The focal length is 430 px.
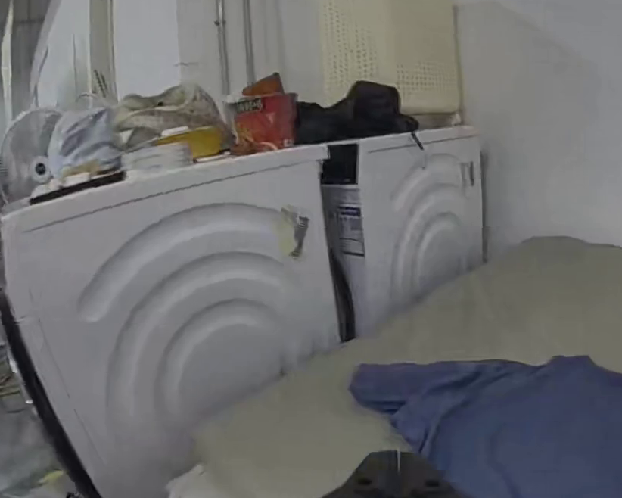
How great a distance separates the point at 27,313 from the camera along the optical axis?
497 millimetres

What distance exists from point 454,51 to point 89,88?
2.026 meters

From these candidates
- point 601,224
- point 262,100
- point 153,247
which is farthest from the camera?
point 601,224

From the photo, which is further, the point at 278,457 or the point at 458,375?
the point at 458,375

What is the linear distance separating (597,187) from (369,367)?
951 mm

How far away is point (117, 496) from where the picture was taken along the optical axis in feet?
1.901

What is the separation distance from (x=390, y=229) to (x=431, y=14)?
694 millimetres

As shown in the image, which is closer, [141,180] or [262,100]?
[141,180]

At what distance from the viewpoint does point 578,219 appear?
1.134m

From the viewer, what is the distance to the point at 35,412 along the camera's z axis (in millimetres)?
529

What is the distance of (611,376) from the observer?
0.483m

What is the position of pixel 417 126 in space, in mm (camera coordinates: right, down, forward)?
(266, -323, 1063)

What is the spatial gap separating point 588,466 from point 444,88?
1129 millimetres

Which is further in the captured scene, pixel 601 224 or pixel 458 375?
pixel 601 224

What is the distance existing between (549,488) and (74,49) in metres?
3.095

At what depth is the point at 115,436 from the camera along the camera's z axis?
58.2 cm

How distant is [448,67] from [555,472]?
1.181 m

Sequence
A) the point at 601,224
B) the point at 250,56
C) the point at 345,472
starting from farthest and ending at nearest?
the point at 250,56, the point at 601,224, the point at 345,472

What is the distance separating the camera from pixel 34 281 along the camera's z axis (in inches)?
19.67

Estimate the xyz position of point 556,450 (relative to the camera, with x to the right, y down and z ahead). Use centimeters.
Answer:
(27.0, 23.0, 39.2)

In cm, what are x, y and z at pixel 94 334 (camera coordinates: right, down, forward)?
(-31.1, 11.2, 56.0)

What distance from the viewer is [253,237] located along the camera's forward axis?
72.1 cm

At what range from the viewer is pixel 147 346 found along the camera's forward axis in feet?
2.018
